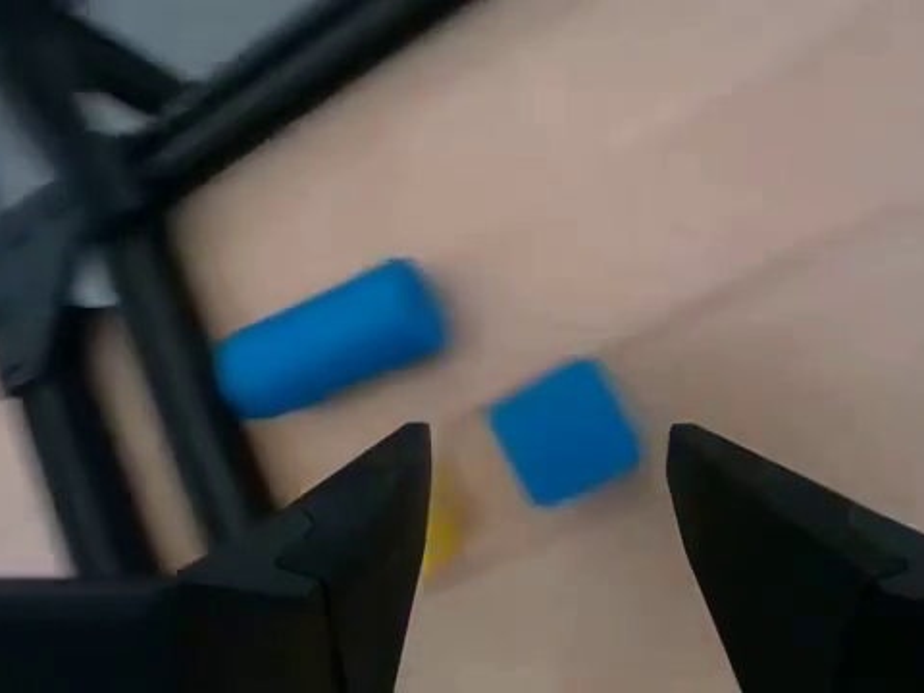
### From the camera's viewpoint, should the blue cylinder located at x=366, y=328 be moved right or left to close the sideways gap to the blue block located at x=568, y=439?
right

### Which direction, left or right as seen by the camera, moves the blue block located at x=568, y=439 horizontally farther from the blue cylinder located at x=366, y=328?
right

